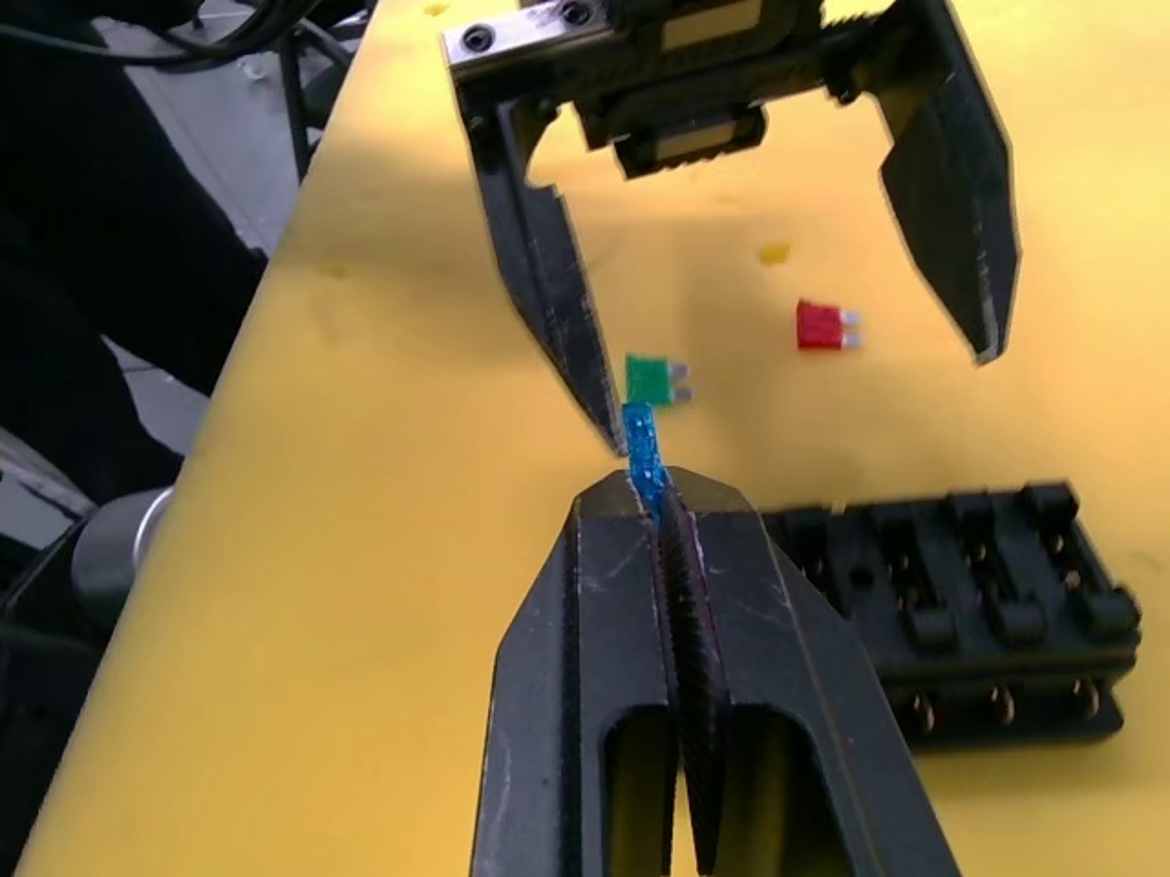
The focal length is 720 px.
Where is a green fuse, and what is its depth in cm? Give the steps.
Location: (649, 380)
Edge pixels: (626, 380), (682, 380)
Apparent span = 682 - 626 = 56 px
True span ≈ 1.7 cm
Depth = focal length × true span / apparent span = 720 × 1.7 / 56 = 21.9 cm
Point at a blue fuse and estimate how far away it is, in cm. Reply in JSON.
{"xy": [642, 457], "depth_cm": 10.0}
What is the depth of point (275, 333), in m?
0.250
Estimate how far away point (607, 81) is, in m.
0.153
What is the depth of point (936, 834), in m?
0.054
